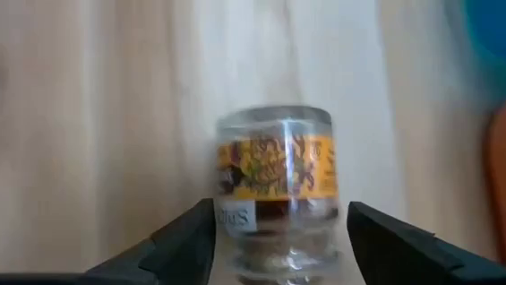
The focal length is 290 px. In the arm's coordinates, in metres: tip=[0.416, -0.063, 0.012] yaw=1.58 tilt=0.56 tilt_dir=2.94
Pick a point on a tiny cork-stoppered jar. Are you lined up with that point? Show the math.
Tiny cork-stoppered jar: at (277, 194)
Going straight down, the gripper lands at: (283, 212)
Gap right in the image ≈ -0.006 m
Gap up in the image ≈ 0.005 m
Image right, in the arm's axes = (cos(yaw), sin(yaw)) = (cos(1.58), sin(1.58)) = (-0.009, 1.000)
Image up, in the arm's axes = (-sin(yaw), cos(yaw)) = (-1.000, -0.009)
Move = gap right × image right + gap up × image up = -0.006 × (-0.009, 1.000) + 0.005 × (-1.000, -0.009) = (-0.005, -0.006) m
Goal = tip + move = (0.416, -0.063) + (-0.005, -0.006) = (0.411, -0.069) m
Length of the move = √((-0.005)² + (-0.006)²) = 0.008 m
Lined up (within 0.02 m)? 0.008 < 0.02, so yes
